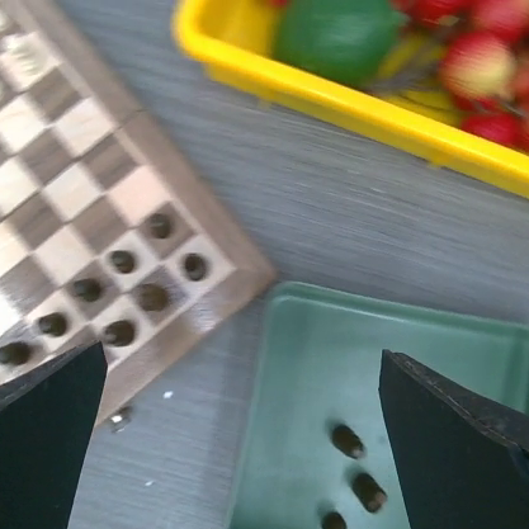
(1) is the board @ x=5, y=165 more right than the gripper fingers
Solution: no
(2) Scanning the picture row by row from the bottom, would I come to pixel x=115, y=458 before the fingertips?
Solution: Yes.
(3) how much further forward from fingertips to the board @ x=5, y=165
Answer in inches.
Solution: About 7.6 in.
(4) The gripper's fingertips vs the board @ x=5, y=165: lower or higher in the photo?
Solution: Lower.
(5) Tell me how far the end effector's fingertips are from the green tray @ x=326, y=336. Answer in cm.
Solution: About 20.4 cm.
